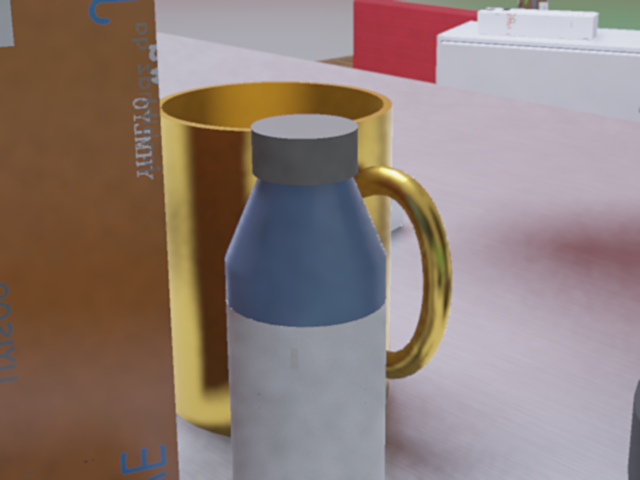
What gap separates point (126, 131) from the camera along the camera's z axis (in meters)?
0.315

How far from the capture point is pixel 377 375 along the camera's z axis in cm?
33.3

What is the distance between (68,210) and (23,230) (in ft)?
0.043

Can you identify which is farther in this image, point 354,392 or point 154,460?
point 154,460

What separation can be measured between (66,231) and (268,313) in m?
0.060

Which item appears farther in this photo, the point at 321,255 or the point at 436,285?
the point at 436,285

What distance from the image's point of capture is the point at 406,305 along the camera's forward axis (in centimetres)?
53.0

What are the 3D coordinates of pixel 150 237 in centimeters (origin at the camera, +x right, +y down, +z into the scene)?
(-4.8, -0.1, 32.7)

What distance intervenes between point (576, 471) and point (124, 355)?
0.159m

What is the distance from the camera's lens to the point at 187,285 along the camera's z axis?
40.3 cm

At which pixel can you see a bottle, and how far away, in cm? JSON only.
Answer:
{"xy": [306, 310], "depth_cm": 31.4}

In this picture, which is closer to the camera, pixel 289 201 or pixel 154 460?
pixel 289 201

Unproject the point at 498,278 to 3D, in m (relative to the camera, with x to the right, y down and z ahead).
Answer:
(0.087, 0.019, 0.563)

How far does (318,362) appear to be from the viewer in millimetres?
319

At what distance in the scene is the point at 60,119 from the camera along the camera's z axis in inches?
12.06

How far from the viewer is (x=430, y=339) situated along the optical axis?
0.386m

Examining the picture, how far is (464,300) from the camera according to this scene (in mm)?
535

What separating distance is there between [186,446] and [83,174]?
13.1 cm
